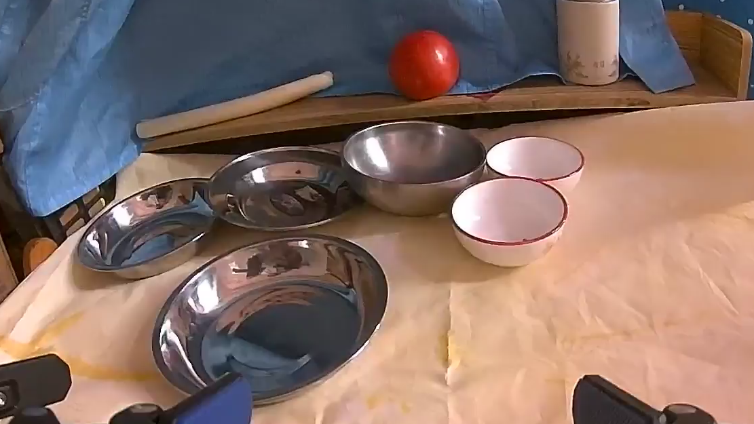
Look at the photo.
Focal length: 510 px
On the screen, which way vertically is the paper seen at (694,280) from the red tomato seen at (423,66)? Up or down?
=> Down.
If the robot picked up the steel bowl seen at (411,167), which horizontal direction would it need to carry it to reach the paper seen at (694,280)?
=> Right.
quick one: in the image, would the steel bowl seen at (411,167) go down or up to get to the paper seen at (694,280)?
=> Down.
